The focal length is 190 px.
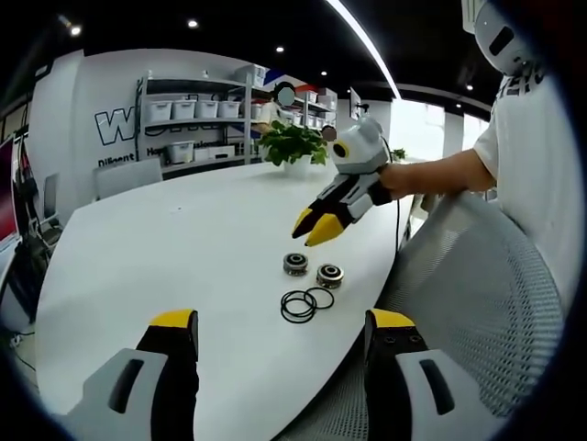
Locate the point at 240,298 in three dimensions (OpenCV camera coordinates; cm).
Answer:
(-6.8, 10.4, 25.5)

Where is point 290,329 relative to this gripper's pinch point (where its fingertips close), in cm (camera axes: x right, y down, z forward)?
(-0.2, 6.9, 9.6)

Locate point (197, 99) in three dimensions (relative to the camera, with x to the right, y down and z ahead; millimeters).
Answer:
(-1336, -1813, 2189)

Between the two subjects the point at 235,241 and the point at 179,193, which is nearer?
the point at 235,241

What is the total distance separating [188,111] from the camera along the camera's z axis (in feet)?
5.691

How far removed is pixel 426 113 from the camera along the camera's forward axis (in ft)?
12.610

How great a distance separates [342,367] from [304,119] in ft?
13.206

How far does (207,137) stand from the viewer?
261.6 centimetres

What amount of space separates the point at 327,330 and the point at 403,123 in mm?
6090

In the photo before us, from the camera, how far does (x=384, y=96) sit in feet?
14.382

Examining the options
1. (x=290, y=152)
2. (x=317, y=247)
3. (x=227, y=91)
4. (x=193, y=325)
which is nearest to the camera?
(x=193, y=325)

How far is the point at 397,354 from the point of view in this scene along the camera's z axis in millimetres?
59

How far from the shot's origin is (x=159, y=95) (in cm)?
170.7

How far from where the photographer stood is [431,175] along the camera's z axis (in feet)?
0.859

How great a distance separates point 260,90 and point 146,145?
1.869 meters

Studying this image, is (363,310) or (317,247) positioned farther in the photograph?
(317,247)

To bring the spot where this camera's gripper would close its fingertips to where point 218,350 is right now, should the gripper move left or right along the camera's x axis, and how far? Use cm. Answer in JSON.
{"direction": "left", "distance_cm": 8.2}

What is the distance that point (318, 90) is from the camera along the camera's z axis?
4133mm

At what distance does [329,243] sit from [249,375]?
30.1 centimetres

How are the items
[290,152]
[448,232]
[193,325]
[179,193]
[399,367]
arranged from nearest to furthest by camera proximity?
1. [399,367]
2. [193,325]
3. [448,232]
4. [179,193]
5. [290,152]

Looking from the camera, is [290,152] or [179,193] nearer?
[179,193]

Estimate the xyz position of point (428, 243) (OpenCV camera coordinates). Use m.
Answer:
(0.250, 0.036, 0.281)

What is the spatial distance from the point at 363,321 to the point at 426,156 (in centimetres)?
589.0

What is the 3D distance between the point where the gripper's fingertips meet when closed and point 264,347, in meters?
0.111

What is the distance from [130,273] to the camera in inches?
10.45

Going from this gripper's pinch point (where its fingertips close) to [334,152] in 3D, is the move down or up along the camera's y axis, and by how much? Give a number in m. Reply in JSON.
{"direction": "up", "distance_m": 0.162}

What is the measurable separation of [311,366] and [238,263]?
215 millimetres
